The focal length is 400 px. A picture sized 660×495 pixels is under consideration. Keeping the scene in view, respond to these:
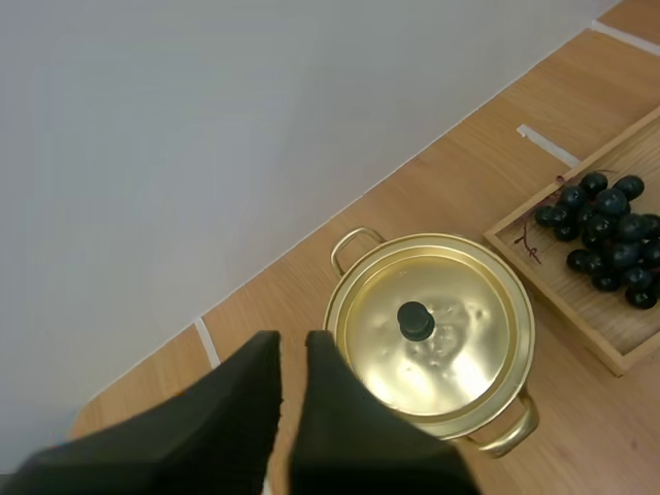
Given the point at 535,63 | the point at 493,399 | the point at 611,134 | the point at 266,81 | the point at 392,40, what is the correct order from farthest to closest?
the point at 535,63 > the point at 611,134 > the point at 392,40 > the point at 266,81 > the point at 493,399

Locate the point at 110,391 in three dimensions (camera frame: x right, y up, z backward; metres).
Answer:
(-0.288, -0.184, -0.505)

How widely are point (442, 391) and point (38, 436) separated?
52.2cm

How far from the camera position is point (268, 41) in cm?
31.4

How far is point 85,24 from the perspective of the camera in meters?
0.249

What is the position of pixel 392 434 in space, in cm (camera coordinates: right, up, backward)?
(0.8, -2.8, -6.0)

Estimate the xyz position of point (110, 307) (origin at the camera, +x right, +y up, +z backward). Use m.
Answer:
(-0.239, -0.065, -0.420)

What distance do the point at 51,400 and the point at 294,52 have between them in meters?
0.481

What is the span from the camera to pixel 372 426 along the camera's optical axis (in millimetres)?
63

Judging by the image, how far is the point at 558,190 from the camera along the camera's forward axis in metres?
0.392

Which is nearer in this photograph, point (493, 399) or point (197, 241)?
point (493, 399)

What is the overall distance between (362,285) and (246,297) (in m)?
0.185

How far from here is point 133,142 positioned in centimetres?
31.5

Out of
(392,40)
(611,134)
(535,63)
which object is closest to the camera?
(392,40)

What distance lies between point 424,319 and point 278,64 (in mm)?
237

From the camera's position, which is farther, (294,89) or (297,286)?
(297,286)

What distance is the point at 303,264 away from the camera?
486 millimetres

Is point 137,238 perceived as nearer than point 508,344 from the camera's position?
No

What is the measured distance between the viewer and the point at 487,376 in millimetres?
293

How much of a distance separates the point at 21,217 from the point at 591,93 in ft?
1.873

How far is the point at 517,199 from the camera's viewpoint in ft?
1.393

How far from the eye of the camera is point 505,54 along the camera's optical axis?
1.496 feet

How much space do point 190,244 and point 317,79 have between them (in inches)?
8.19
